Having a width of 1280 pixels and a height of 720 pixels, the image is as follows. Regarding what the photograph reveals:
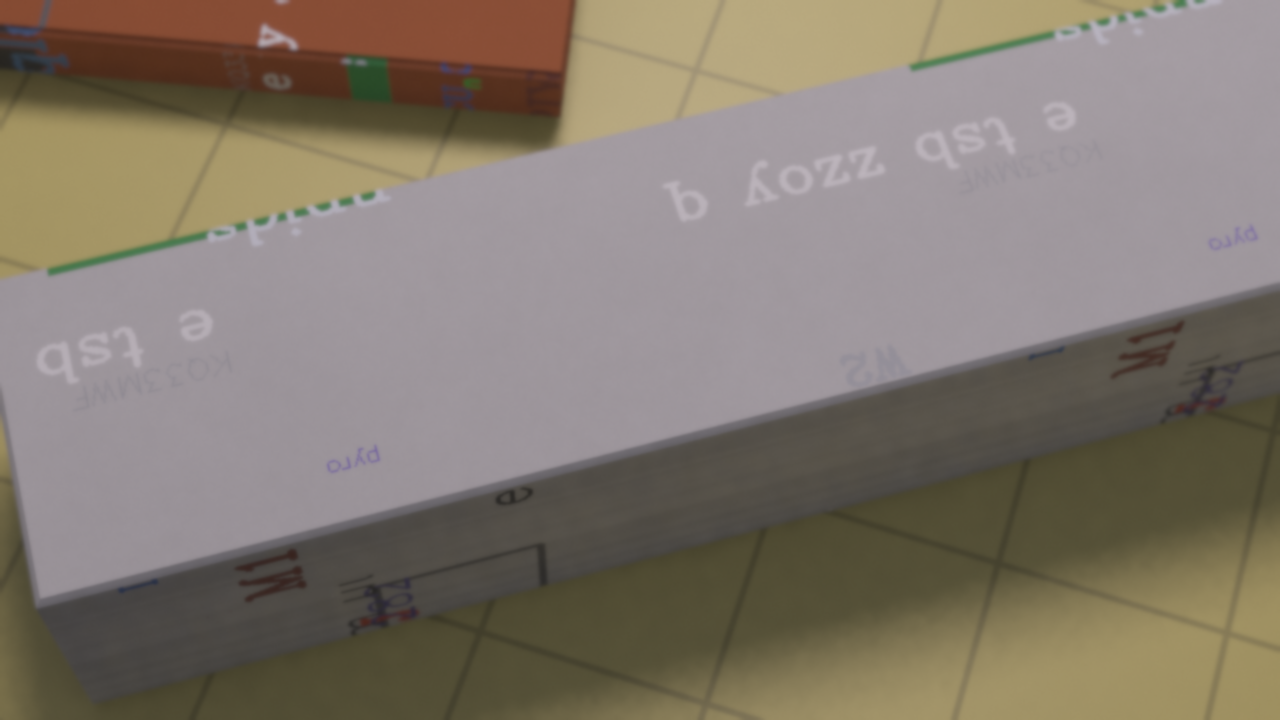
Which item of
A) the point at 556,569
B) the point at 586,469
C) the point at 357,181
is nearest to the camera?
the point at 586,469

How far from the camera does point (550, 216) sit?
311mm

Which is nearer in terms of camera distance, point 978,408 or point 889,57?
point 978,408

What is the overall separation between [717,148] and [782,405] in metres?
0.039

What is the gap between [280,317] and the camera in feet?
0.997

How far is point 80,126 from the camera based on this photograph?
1.182 ft

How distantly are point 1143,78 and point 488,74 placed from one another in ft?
0.315

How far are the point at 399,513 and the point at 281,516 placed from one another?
1.4 cm

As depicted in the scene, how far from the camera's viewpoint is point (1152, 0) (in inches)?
14.70

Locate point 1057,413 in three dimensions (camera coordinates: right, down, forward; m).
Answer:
(0.057, 0.007, 0.324)

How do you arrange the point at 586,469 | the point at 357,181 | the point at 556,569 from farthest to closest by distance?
the point at 357,181 → the point at 556,569 → the point at 586,469

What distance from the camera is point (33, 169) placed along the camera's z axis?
35.7 centimetres

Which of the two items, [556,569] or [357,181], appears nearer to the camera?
[556,569]

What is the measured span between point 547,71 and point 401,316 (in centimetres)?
6.3

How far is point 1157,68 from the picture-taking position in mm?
323

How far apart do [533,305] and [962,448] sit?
0.064m

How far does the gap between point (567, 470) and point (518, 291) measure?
0.085 feet

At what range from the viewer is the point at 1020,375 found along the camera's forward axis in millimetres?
309

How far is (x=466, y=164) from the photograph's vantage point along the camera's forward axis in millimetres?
358

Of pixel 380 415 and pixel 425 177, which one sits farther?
pixel 425 177

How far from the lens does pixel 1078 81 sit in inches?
12.67

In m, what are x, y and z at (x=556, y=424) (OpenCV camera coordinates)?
(-0.010, 0.008, 0.297)

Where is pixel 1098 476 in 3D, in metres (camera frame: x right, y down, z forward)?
(0.065, 0.017, 0.336)
